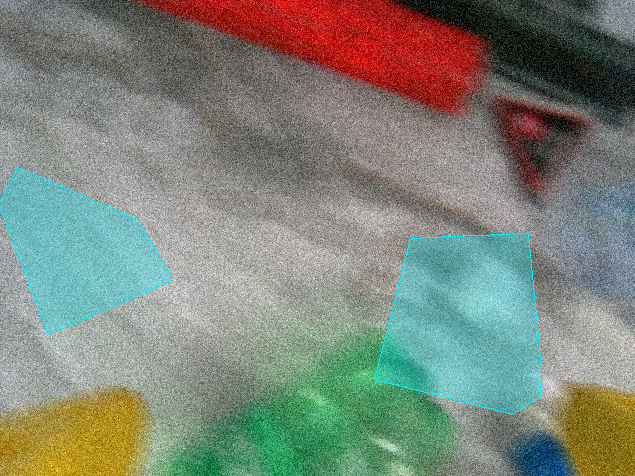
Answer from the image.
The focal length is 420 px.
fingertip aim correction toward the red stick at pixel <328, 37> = 1.0 centimeters to the left; 8.0 centimeters up
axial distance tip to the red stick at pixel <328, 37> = 15.1 centimeters
